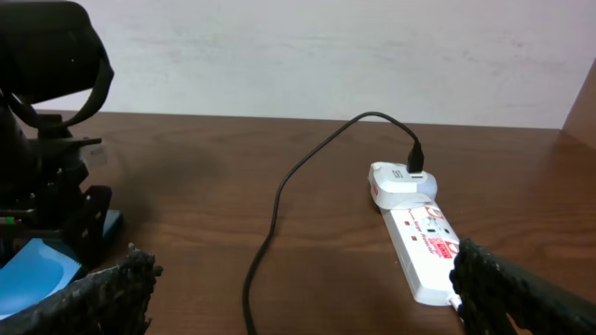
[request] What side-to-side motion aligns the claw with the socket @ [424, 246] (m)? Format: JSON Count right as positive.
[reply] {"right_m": 0.123}
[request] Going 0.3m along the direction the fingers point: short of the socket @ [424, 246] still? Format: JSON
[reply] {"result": false}
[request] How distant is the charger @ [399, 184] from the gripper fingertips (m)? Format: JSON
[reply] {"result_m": 0.262}
